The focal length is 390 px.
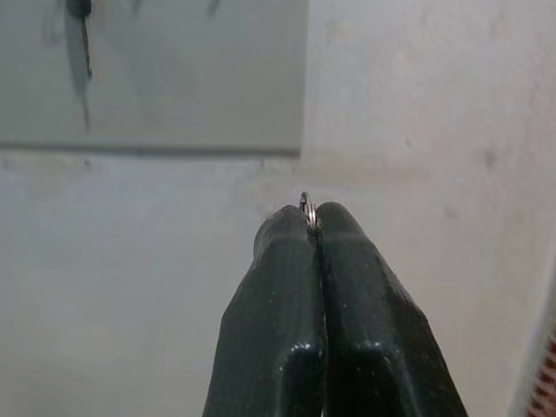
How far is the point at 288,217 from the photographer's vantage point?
88mm

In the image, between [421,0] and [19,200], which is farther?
[19,200]

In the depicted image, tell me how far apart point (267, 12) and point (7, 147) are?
263 millimetres

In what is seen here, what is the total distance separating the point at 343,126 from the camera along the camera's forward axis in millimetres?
340

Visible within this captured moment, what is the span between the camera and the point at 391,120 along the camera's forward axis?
339 mm

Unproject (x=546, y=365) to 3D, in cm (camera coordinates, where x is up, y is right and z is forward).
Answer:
(-16.4, 28.2, 41.5)

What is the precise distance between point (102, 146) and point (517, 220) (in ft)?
1.287

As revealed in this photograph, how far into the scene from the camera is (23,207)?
37.4 centimetres

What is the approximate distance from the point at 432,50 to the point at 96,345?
0.453m

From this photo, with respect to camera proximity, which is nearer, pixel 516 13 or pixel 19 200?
pixel 516 13

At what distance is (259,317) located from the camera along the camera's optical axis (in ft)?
0.200

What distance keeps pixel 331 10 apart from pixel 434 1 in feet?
0.266

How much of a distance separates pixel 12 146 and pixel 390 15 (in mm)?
347

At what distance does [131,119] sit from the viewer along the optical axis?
335mm

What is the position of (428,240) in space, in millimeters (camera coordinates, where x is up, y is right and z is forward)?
(-31, 147, 383)

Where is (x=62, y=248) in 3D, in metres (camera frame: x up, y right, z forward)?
(-0.041, -0.219, 0.392)

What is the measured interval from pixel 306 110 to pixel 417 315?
0.942 feet

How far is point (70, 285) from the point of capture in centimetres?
40.9

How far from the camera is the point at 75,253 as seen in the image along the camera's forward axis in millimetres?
394

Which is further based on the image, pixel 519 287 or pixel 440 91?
pixel 519 287

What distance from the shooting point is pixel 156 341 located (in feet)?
1.424
